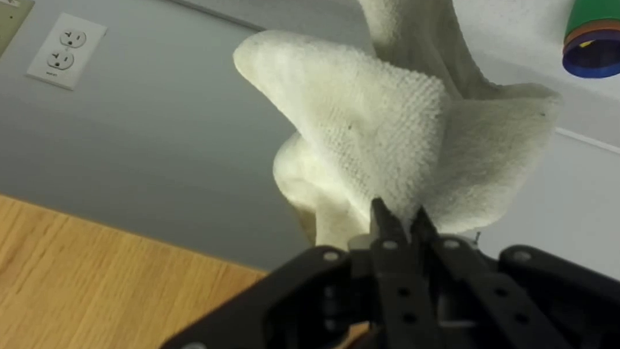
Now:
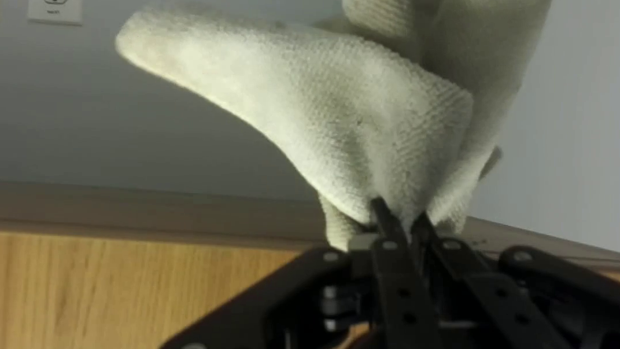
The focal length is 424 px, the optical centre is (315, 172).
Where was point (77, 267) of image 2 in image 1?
[35, 233]
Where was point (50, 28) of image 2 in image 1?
[43, 85]
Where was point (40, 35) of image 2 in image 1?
[31, 88]
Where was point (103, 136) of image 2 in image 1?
[54, 187]
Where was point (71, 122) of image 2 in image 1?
[28, 168]
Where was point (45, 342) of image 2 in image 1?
out of view
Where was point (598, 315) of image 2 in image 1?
on the gripper
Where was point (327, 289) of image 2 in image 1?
on the gripper
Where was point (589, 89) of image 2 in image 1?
[490, 241]
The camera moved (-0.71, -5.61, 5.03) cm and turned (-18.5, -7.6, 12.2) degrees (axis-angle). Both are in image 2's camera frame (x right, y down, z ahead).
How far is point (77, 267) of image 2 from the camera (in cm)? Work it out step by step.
Same point in image 1: (35, 233)
Lens distortion: small
Corrected for the turn = (35, 233) rotated by (18.5, 7.6, -12.2) degrees = (116, 144)
Shift in y = 144 − 267 = -123 px
Pixels from centre = 144 − 172 = -28 px
Depth = (focal length × move down − pixels from centre × move ahead) / shift = (424 × (-5.61) − (-28) × 5.03) / (-123) = (-2378.64 − (-140.84)) / (-123) = -2237.8 / (-123) = 18.2 cm
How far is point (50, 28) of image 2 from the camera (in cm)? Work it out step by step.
Same point in image 1: (43, 85)
Lens distortion: small
Corrected for the turn = (43, 85) rotated by (18.5, 7.6, -12.2) degrees = (68, 0)
Shift in y = 0 − 28 = -28 px
Pixels from centre = 0 − 172 = -172 px
Depth = (focal length × move down − pixels from centre × move ahead) / shift = (424 × (-5.61) − (-172) × 5.03) / (-28) = (-2378.64 − (-865.16)) / (-28) = -1513.48 / (-28) = 54.1 cm
